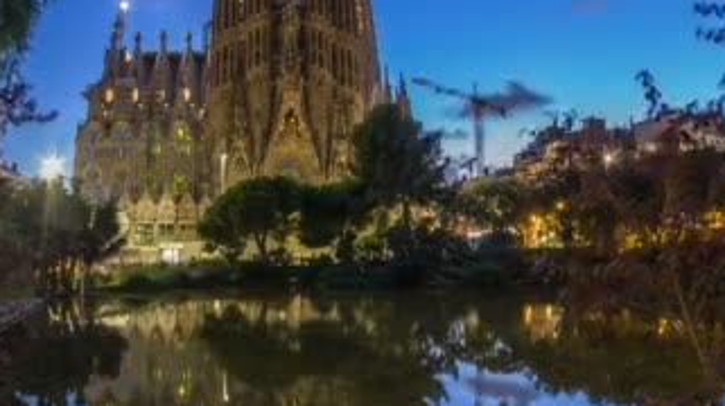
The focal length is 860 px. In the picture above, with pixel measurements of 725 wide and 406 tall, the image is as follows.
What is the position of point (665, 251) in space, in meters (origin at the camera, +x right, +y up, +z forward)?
(1.63, -0.26, 4.87)

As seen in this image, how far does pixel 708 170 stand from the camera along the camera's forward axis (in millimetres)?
4990

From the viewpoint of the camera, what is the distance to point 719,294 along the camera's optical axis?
5301 millimetres

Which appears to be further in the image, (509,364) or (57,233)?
(57,233)

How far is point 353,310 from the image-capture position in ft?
111

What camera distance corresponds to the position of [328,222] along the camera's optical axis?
51.7 metres

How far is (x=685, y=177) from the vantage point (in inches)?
192

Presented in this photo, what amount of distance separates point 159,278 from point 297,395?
33.3 metres

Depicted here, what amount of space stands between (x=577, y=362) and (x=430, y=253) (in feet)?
91.3

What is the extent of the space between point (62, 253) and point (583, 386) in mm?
28043

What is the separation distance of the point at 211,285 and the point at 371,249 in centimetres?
974

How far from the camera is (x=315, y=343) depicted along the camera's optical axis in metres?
23.4

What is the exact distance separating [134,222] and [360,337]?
173ft

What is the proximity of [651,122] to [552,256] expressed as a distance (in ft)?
3.29

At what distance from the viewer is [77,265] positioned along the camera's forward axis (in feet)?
155

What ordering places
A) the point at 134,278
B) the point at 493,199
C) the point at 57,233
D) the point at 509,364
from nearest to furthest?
the point at 509,364, the point at 57,233, the point at 134,278, the point at 493,199

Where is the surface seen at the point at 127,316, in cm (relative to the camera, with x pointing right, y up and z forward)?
(-896, -435, 3241)

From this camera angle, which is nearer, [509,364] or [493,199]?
[509,364]

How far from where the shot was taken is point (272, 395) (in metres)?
16.1

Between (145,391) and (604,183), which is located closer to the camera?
(604,183)

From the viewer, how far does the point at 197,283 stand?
48090 millimetres

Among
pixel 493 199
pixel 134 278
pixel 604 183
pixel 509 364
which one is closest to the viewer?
pixel 604 183

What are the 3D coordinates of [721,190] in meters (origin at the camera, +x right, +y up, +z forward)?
(1.93, 0.07, 4.88)
